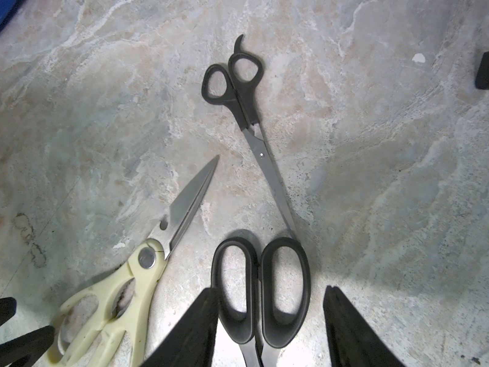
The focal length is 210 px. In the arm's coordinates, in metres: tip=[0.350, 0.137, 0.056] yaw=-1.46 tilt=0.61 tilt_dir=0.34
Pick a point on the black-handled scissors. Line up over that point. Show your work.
Black-handled scissors: pixel (238, 323)
Going straight down, the gripper lands at: (279, 266)
Offset right in the image ≈ -0.028 m
Offset up in the image ≈ -0.037 m
Image right, in the arm's axes = (cos(yaw), sin(yaw)) = (cos(-1.46), sin(-1.46)) = (0.111, -0.994)
Image up, in the arm's axes = (-sin(yaw), cos(yaw)) = (0.994, 0.111)
Move = offset right * image right + offset up * image up = -0.028 * (0.111, -0.994) + (-0.037) * (0.994, 0.111) = (-0.040, 0.024) m
Goal = tip + move = (0.350, 0.137) + (-0.040, 0.024) = (0.310, 0.161) m
Distance to move = sqrt((-0.040)^2 + 0.024^2) = 0.047 m
Lined up already (within 0.02 m)? 0.047 >= 0.02, so no
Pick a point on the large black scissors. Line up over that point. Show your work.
Large black scissors: pixel (236, 98)
Going straight down, the gripper lands at: (279, 266)
Offset right in the image ≈ -0.034 m
Offset up in the image ≈ 0.119 m
Image right, in the arm's axes = (cos(yaw), sin(yaw)) = (cos(-1.46), sin(-1.46)) = (0.111, -0.994)
Image up, in the arm's axes = (-sin(yaw), cos(yaw)) = (0.994, 0.111)
Move = offset right * image right + offset up * image up = -0.034 * (0.111, -0.994) + 0.119 * (0.994, 0.111) = (0.115, 0.047) m
Goal = tip + move = (0.350, 0.137) + (0.115, 0.047) = (0.465, 0.184) m
Distance to move = sqrt(0.115^2 + 0.047^2) = 0.124 m
Lined up already (within 0.02 m)? 0.124 >= 0.02, so no
